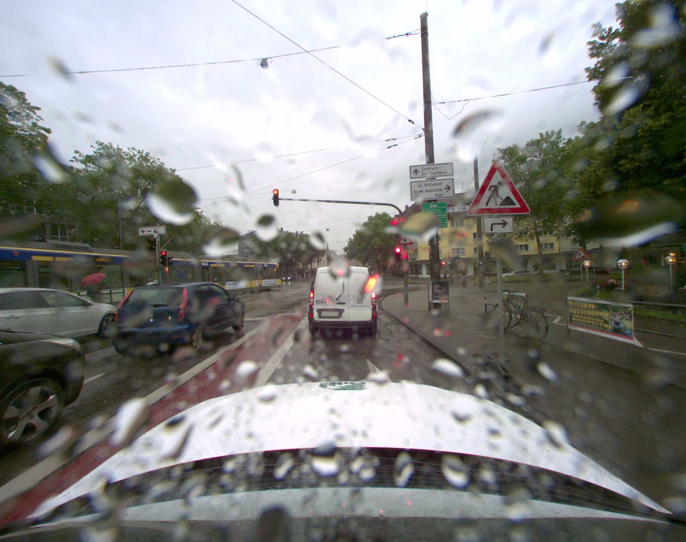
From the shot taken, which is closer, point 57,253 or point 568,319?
point 568,319

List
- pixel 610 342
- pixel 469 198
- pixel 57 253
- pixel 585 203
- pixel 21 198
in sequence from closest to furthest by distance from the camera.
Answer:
pixel 469 198
pixel 610 342
pixel 57 253
pixel 585 203
pixel 21 198

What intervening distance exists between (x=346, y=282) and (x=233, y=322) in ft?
11.0

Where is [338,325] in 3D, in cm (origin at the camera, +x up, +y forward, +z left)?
(-129, 687, 12)

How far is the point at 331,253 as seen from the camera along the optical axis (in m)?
6.99

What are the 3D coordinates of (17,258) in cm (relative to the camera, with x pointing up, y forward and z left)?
(46, 1049, 1217)

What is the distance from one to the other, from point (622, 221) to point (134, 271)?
1063 inches

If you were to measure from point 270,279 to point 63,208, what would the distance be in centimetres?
3006

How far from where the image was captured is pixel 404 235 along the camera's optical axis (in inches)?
586

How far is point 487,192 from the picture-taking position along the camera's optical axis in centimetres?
388

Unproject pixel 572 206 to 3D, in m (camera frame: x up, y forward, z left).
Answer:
(4.56, 20.90, -16.55)

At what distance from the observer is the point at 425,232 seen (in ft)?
38.6

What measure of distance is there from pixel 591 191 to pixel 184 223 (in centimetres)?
4785

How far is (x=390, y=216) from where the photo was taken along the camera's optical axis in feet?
39.6

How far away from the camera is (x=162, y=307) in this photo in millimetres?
5481

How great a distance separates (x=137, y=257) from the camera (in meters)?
16.0

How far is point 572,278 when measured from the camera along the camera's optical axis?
31.1 meters

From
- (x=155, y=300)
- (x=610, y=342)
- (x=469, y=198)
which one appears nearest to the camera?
(x=469, y=198)

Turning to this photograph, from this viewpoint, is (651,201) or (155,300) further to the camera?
(651,201)

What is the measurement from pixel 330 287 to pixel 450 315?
261 inches

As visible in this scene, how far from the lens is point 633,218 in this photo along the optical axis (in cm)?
1529

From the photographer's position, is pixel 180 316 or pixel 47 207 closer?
pixel 180 316

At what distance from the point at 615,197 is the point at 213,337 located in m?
20.3
